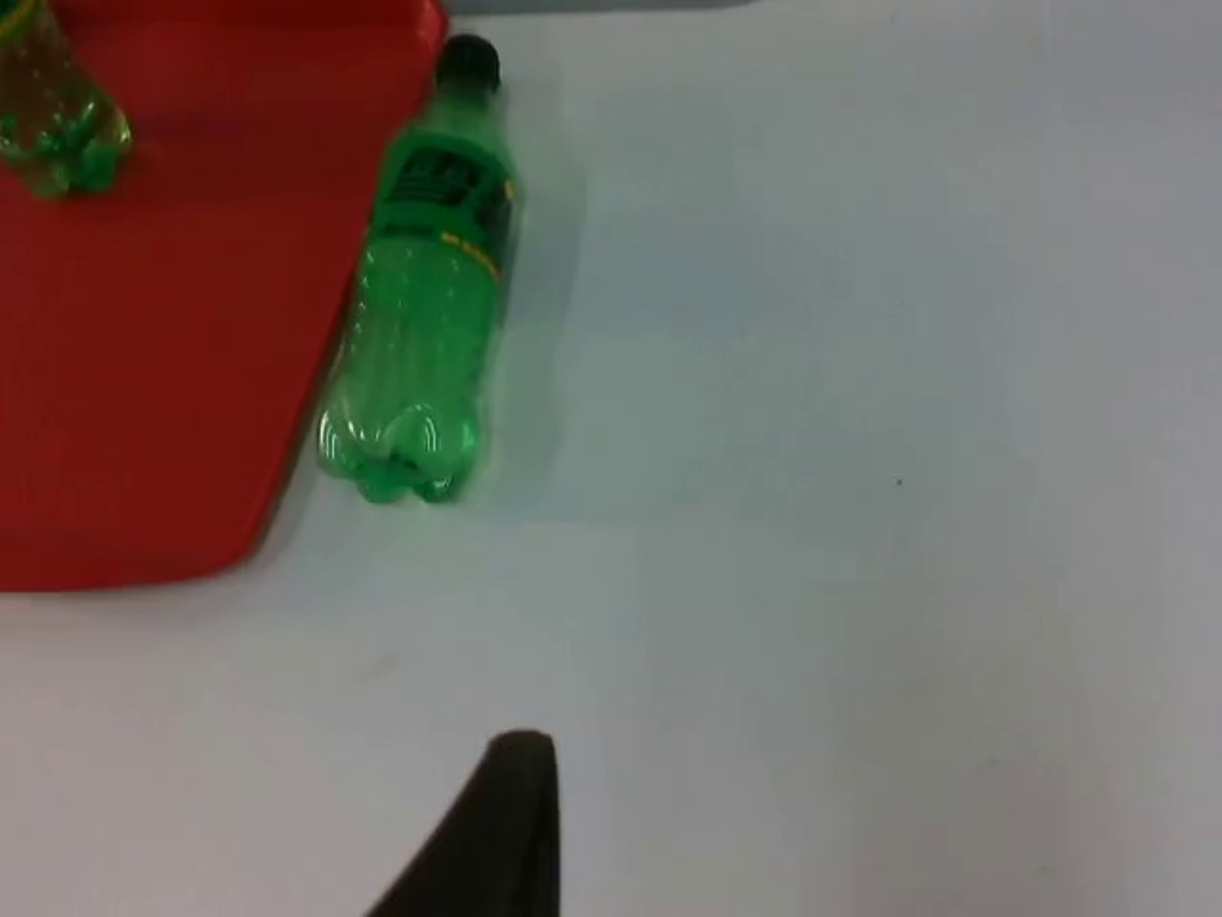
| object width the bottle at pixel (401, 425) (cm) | 6 |
